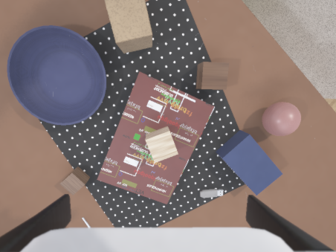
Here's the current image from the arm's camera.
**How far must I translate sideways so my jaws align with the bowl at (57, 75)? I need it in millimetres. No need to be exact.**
left 162mm

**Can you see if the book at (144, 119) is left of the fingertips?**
yes

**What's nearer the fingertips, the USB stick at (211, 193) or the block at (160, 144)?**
the block

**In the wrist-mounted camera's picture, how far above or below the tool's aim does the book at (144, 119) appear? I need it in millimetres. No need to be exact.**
up 40mm

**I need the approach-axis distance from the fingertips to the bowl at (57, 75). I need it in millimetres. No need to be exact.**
223mm

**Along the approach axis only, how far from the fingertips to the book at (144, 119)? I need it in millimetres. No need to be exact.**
206mm

